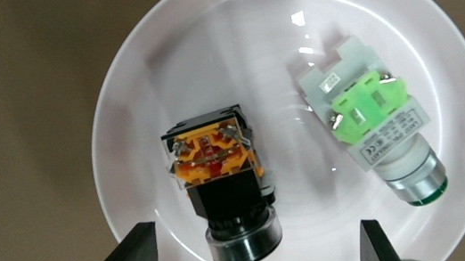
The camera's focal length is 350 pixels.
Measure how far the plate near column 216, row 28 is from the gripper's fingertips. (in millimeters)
95
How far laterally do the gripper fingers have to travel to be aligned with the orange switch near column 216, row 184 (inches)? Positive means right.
-0.7
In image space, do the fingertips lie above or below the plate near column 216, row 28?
below
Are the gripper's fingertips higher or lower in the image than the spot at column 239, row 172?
lower
